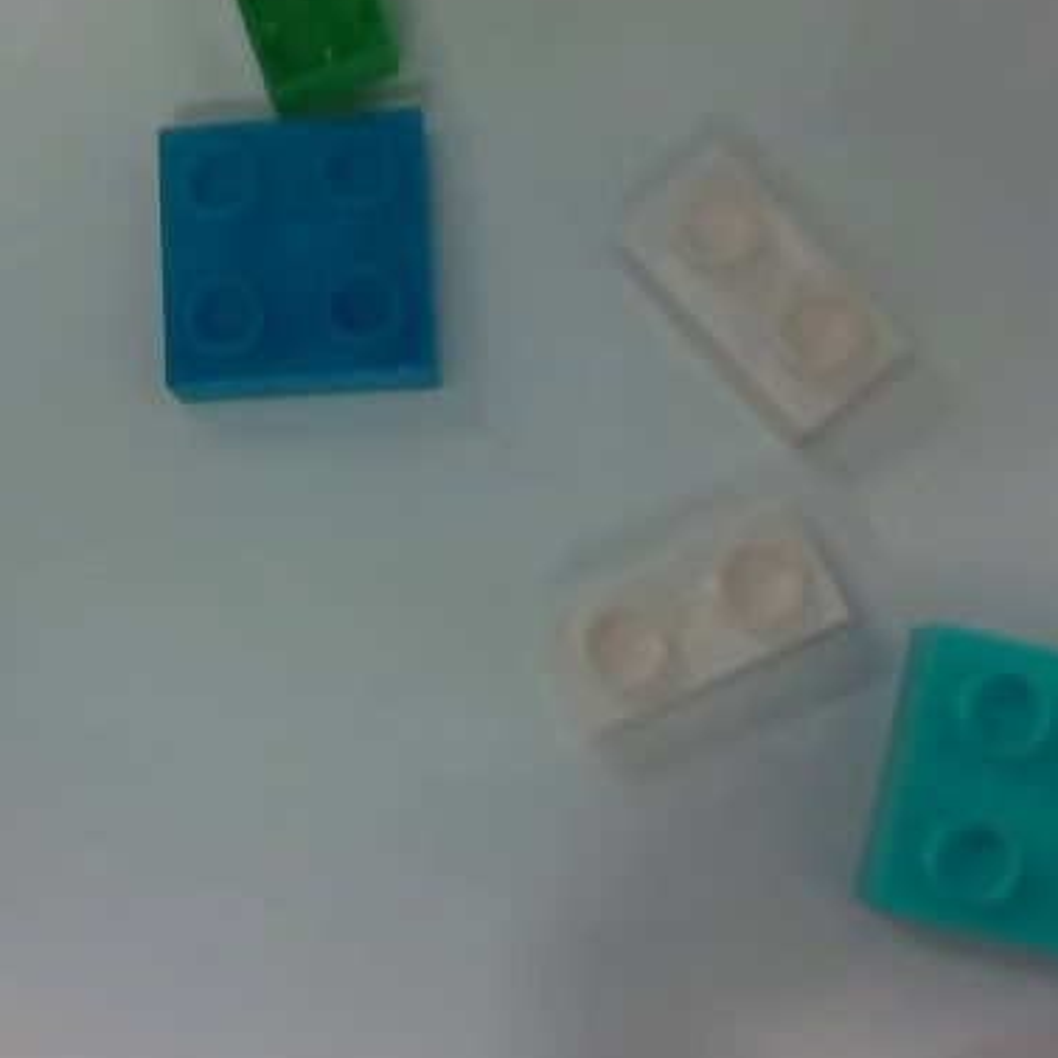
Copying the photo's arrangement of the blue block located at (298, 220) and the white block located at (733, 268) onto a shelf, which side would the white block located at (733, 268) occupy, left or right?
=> right
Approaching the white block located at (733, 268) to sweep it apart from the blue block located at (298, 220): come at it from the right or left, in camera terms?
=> left
